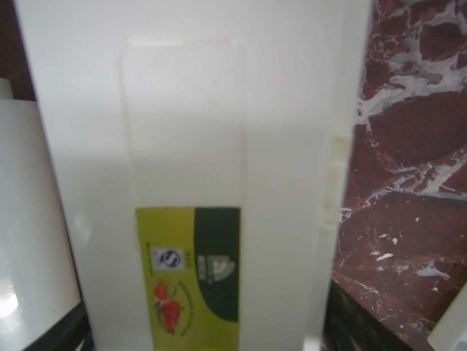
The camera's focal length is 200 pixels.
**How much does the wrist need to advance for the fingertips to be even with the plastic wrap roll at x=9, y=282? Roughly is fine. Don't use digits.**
Two centimetres

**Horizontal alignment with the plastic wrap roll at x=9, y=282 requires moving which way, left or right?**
Left

